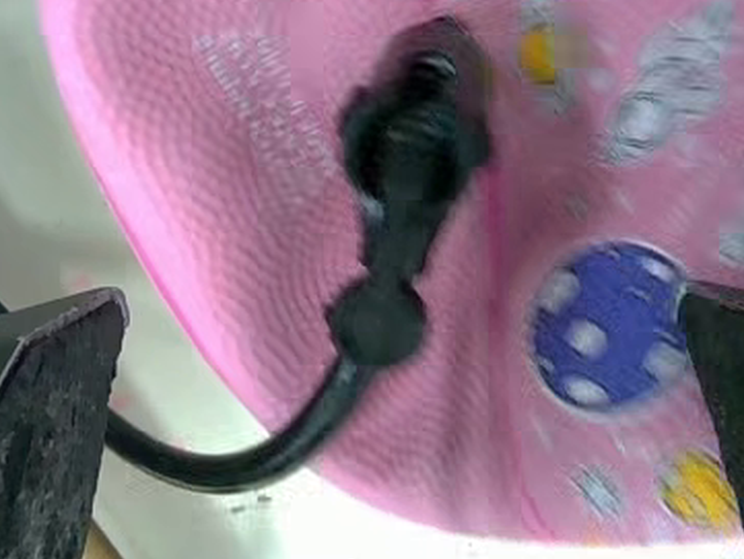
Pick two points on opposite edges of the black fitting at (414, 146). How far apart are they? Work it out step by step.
Physical span ≈ 4.4 cm
Edge pixels: (399, 361), (424, 24)
Span in the image = √((424 - 399)² + (361 - 24)²) = 338 px
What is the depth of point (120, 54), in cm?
12.7
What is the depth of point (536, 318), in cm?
11.9
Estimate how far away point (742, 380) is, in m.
0.086
